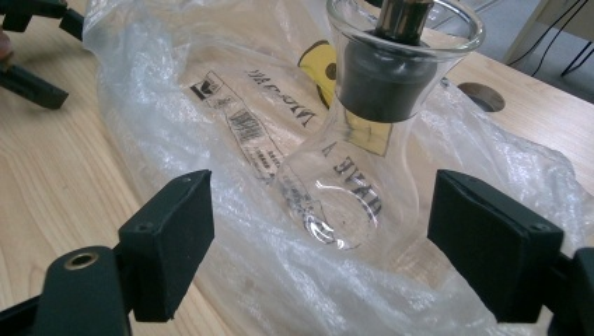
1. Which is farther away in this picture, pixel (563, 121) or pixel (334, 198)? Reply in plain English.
Comparing pixel (563, 121) with pixel (334, 198), the object at greater depth is pixel (563, 121).
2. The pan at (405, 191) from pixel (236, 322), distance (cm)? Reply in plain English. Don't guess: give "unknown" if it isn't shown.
unknown
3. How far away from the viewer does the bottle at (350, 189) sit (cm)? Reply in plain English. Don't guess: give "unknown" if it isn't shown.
Looking through the camera, the bottle at (350, 189) is about 23.1 cm away.
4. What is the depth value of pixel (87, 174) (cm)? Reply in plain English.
By my estimate, pixel (87, 174) is 23.0 cm from the camera.
